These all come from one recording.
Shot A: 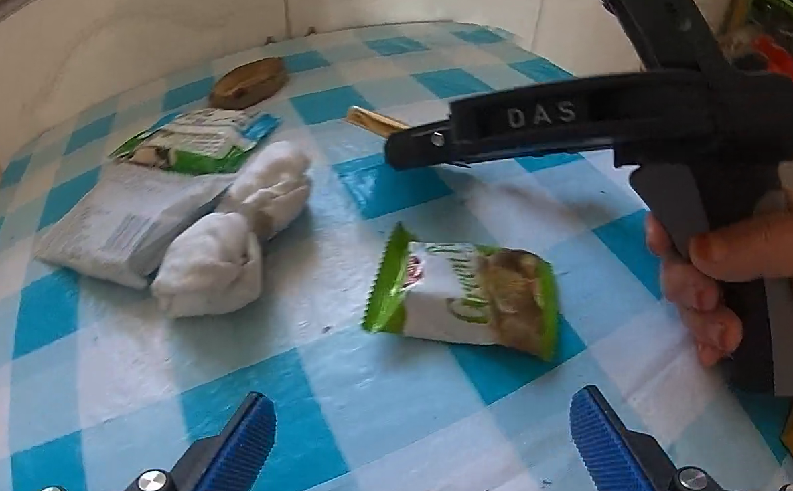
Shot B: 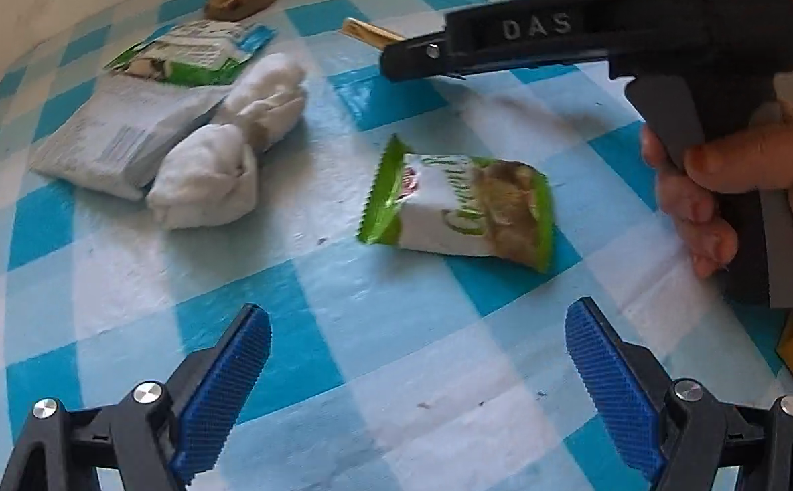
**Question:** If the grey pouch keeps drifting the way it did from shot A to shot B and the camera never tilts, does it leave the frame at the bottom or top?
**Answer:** top

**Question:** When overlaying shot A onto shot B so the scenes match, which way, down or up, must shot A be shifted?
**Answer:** up

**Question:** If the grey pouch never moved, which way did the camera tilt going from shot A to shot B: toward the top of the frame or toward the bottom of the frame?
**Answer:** toward the bottom of the frame

